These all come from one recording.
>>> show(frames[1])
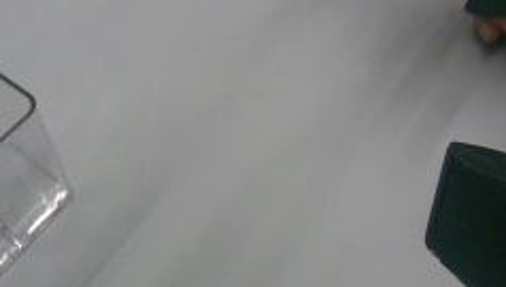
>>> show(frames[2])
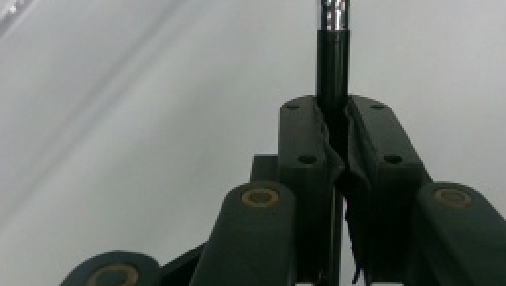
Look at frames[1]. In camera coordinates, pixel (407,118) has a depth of 12.2 inches.
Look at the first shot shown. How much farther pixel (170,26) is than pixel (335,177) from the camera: 1.7 inches.
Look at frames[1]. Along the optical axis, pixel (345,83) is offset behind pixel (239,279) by 3.0 inches.
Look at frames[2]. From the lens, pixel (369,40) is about 6.3 inches away.
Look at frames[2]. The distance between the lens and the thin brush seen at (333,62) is 4.1 inches.
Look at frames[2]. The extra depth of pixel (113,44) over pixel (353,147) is 2.7 inches.
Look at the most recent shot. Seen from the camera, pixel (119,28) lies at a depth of 6.5 inches.
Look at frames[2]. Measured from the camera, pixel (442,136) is 6.4 inches away.
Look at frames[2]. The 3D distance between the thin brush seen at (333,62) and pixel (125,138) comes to 3.8 inches.
